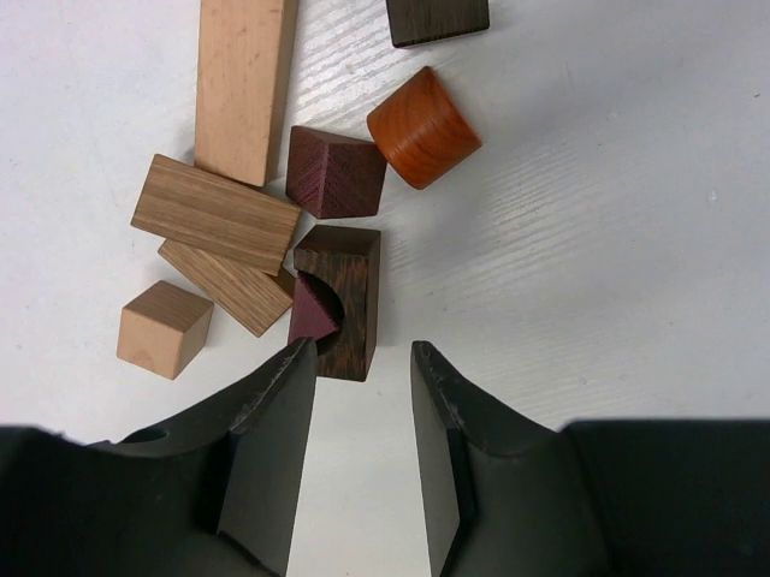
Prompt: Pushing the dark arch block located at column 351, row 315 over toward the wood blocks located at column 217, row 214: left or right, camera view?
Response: left

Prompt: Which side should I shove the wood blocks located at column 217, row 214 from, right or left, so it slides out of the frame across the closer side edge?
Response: right

